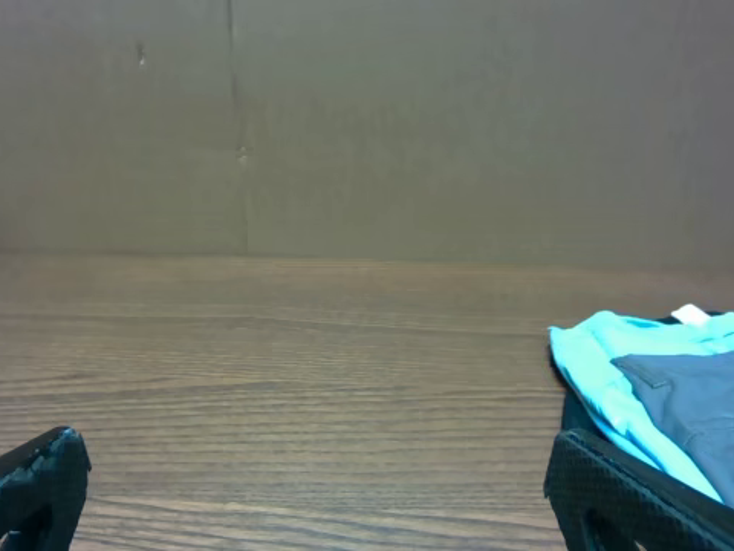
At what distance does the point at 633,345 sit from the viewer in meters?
0.455

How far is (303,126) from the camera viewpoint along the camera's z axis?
1.841ft

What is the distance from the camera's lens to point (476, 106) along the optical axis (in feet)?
1.846

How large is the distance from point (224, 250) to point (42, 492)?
573mm

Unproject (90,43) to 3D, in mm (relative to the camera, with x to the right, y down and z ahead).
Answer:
(-298, -251, 504)

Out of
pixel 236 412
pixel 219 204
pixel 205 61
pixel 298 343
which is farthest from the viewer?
pixel 219 204

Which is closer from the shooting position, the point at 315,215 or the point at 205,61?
the point at 205,61

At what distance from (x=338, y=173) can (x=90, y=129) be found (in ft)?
0.967

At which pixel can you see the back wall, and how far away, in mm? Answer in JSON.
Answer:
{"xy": [444, 123], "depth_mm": 569}

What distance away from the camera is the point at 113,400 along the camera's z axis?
37.0 cm

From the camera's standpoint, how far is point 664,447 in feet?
1.082

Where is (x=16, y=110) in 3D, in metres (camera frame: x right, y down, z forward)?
(-0.406, -0.191, 0.531)

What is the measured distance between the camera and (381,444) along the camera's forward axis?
13.83 inches

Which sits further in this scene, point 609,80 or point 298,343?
point 609,80

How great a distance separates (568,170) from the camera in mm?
603

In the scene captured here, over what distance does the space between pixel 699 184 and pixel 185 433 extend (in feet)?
2.057

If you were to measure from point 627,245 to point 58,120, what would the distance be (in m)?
0.705

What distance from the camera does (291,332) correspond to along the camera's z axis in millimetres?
474
